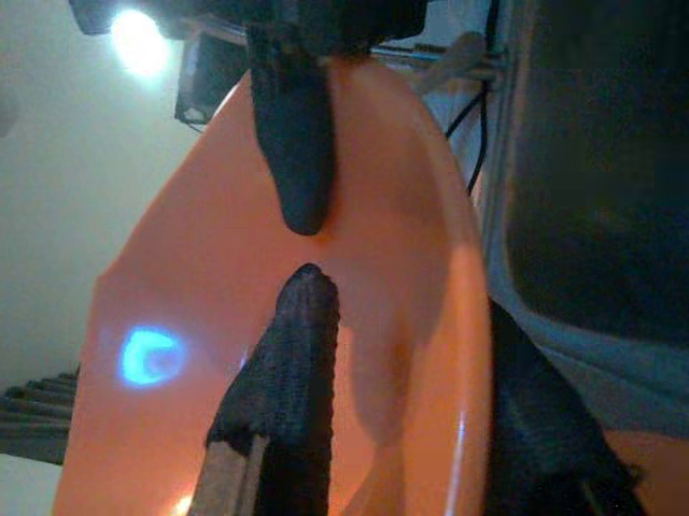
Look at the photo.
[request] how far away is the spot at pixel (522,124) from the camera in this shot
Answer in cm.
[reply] 39.3 cm
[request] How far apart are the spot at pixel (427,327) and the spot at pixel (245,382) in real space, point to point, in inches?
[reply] 1.2 in
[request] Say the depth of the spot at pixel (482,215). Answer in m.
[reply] 0.398 m
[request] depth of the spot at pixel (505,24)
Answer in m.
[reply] 0.402 m
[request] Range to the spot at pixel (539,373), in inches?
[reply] 2.6 in
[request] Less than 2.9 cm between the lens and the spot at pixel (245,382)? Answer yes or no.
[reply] no
